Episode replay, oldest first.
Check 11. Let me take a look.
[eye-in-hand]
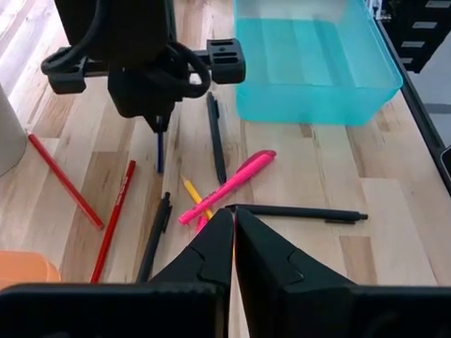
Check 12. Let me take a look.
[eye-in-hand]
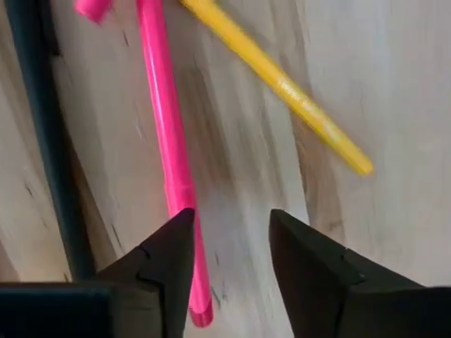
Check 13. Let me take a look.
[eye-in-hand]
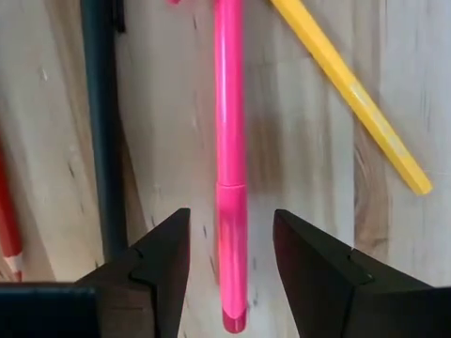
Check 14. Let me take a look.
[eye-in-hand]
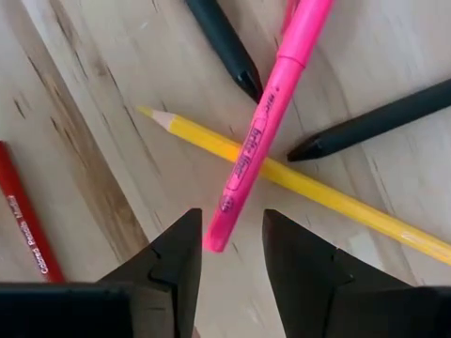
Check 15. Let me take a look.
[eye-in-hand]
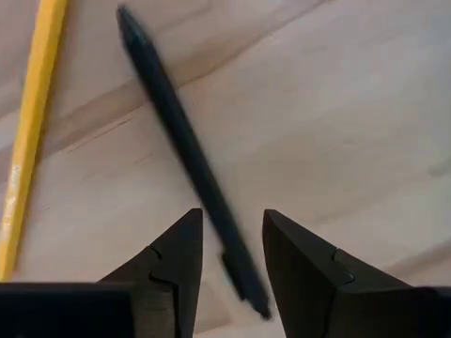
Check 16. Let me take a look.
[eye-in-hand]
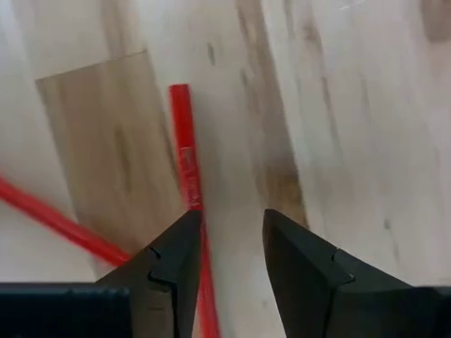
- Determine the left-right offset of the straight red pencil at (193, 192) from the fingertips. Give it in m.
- Left: 0.017m
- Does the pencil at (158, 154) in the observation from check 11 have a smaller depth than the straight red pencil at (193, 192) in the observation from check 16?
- No
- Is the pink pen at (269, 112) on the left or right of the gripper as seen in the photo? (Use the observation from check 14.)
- Right
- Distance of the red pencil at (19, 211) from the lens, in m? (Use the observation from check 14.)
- ~0.124m
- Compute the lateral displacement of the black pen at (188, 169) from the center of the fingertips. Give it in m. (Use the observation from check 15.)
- Left: 0.018m
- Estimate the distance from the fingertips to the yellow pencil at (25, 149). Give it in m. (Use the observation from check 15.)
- ~0.082m
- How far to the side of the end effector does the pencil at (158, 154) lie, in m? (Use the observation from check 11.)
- Left: 0.070m
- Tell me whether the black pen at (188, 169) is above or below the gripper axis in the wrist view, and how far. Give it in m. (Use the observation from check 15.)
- Up: 0.016m
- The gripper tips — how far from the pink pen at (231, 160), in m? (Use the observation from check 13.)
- ~0.023m
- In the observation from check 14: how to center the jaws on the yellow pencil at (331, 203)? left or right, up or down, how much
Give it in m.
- Right: 0.040m, up: 0.000m
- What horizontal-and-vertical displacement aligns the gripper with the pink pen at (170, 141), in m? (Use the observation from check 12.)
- Left: 0.025m, up: 0.027m
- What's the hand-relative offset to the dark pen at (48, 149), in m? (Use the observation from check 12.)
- Left: 0.072m, up: 0.024m, forward: 0.015m
